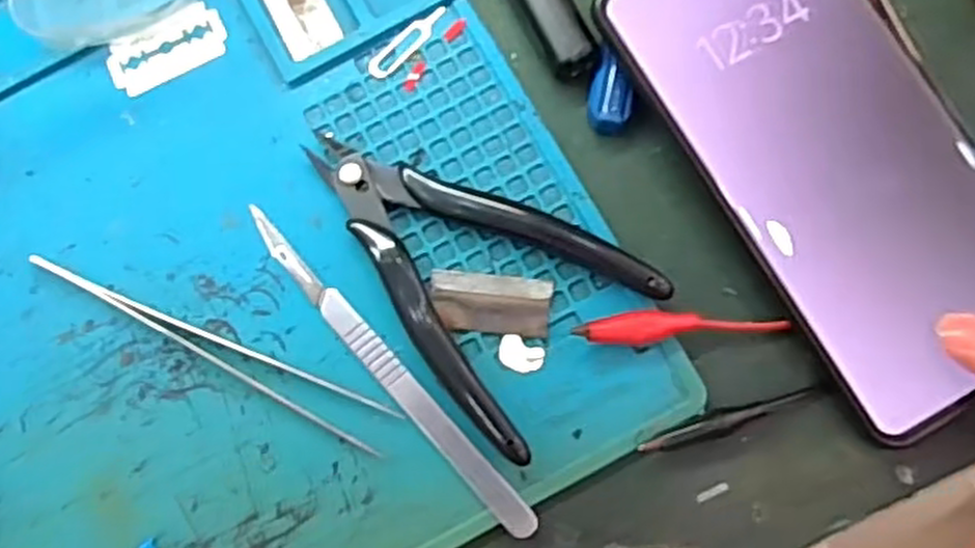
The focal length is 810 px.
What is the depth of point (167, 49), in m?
0.285
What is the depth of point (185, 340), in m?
0.262
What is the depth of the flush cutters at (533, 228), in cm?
25.8
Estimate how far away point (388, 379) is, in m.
0.257
